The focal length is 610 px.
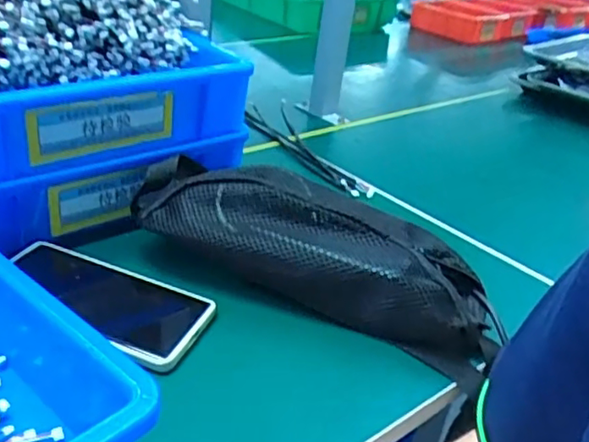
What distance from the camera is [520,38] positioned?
1406 mm

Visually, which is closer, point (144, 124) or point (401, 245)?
point (401, 245)

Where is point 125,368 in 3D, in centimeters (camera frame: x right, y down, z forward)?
(-8.4, 7.4, 29.7)

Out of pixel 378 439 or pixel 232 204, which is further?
pixel 232 204

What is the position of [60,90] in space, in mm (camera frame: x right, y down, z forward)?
(-177, -99, 450)

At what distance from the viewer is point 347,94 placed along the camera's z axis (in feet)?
3.39

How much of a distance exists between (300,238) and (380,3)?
3.381ft

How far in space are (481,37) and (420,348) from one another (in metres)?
1.10

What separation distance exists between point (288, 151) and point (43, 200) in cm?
33.6

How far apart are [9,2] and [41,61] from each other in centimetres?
5.5

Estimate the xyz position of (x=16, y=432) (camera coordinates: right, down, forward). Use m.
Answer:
(-0.158, 0.120, 0.336)

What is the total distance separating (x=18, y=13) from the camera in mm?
500

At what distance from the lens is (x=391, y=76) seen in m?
1.11

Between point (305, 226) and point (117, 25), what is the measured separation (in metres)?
0.26

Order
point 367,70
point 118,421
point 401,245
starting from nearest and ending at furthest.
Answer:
point 118,421
point 401,245
point 367,70

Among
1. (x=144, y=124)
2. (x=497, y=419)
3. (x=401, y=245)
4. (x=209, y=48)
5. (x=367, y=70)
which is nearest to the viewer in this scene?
(x=497, y=419)

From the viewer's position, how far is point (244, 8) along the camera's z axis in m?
1.52

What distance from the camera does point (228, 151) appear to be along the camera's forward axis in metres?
0.57

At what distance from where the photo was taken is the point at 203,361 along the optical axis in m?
0.41

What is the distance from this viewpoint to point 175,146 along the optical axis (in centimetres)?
54.4

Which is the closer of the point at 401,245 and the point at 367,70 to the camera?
the point at 401,245

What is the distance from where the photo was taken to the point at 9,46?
1.595 feet

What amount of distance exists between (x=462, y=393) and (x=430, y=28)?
3.890 ft
